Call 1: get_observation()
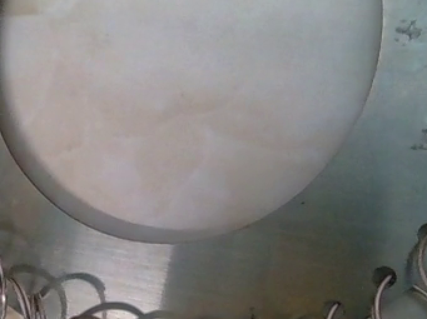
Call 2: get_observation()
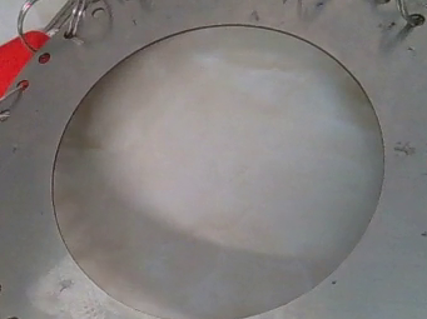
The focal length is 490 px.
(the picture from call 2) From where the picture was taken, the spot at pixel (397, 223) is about 12.1 cm away.
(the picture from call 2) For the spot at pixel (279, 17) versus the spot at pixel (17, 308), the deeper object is the spot at pixel (279, 17).
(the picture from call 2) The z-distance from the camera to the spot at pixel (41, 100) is 15.5 cm.
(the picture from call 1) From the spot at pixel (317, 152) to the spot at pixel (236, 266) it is 2.9 cm.
